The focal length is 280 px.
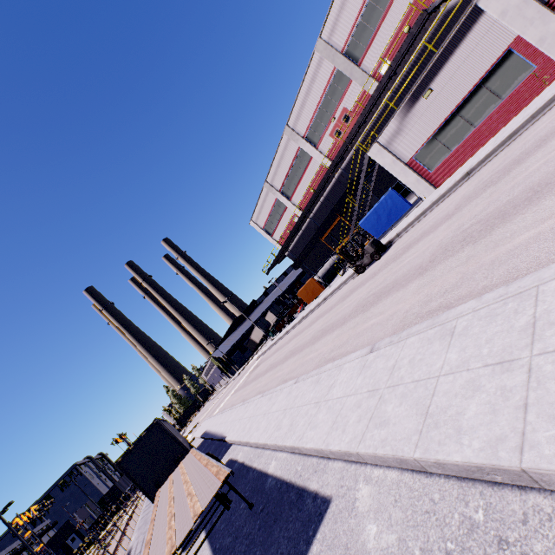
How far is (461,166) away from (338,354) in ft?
46.0

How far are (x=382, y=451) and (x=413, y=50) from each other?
86.8 feet

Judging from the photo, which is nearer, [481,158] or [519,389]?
[519,389]

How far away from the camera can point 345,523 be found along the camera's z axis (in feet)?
13.7

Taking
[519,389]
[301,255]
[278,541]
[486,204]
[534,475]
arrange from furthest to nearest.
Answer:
[301,255]
[486,204]
[278,541]
[519,389]
[534,475]

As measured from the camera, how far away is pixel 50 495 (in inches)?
2611

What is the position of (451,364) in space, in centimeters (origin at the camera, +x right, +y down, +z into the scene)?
(252, 126, 402)

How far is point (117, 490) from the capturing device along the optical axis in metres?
49.8

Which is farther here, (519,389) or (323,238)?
(323,238)

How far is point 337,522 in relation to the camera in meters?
4.32

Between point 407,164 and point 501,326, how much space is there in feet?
56.0

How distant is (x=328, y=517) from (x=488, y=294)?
4.49 metres

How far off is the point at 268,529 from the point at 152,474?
38.1ft

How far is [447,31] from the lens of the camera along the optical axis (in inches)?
743

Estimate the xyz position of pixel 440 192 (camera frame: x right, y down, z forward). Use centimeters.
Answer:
(904, -475, 1543)

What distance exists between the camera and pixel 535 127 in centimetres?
1026

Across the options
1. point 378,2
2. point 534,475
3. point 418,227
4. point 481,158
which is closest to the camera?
point 534,475

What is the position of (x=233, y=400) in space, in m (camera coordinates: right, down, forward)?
(-4.66, 13.06, 29.53)

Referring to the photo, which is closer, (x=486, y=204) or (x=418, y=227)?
(x=486, y=204)

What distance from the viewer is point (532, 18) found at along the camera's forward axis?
11508 mm

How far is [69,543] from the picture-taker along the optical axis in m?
53.0

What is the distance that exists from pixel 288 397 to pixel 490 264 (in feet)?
25.3

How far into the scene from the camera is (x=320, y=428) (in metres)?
6.09
